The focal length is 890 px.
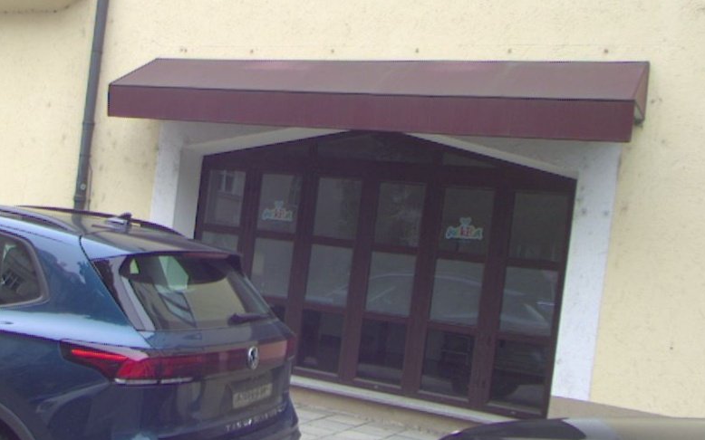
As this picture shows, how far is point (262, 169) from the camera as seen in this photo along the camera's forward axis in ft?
31.2

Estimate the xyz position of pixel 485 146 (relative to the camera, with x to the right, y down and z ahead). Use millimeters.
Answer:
(1143, -621, 8335)

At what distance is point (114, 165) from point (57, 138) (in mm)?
902

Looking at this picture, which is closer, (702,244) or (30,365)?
(30,365)

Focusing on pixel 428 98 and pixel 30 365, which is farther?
pixel 428 98

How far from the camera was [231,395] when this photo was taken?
12.9 feet

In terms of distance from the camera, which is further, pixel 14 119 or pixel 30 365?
pixel 14 119

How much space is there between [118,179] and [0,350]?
20.5ft

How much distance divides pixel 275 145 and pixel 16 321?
5.95 m

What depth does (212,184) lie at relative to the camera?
9.98m

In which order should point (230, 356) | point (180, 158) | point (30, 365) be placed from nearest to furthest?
1. point (30, 365)
2. point (230, 356)
3. point (180, 158)

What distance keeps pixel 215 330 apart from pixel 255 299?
58 centimetres

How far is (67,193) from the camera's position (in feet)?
32.5

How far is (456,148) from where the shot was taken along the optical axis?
890 cm

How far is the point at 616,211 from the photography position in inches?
312

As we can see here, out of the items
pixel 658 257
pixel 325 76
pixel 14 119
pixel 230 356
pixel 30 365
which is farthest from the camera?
pixel 14 119

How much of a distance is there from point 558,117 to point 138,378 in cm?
472

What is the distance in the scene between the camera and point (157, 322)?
365cm

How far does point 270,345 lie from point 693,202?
4.69 meters

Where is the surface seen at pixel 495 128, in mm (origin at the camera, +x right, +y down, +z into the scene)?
(1101, -695, 7485)

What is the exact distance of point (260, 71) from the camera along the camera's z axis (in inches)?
348

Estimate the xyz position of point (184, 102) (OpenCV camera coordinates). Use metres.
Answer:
(-1.62, -1.09, 8.51)

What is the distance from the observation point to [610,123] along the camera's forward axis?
7241mm
